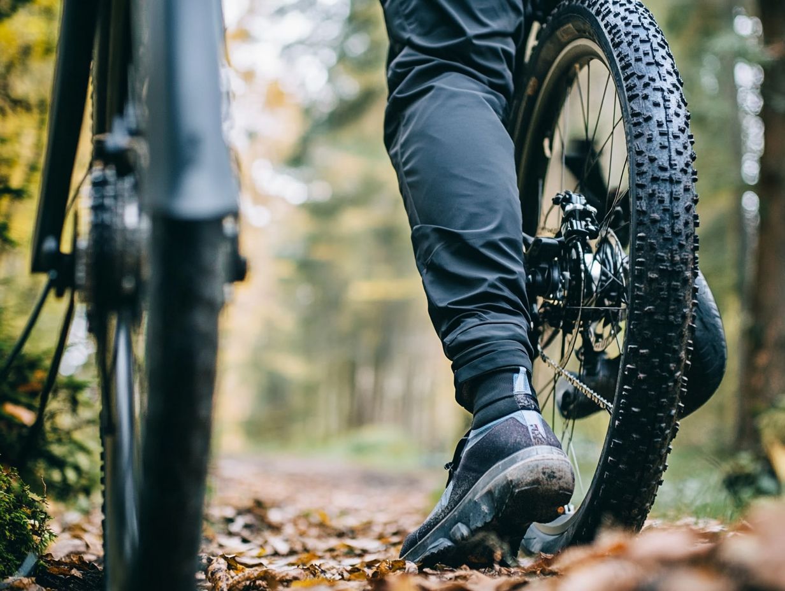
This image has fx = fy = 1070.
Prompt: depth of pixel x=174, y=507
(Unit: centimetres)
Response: 94 cm

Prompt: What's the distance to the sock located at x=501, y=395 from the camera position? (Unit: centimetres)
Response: 122 cm

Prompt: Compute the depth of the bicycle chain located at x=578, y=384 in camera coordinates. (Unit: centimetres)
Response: 136 cm

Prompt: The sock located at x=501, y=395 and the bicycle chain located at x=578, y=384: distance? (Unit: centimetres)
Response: 18 cm

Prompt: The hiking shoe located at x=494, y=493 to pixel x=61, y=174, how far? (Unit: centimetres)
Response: 71 cm

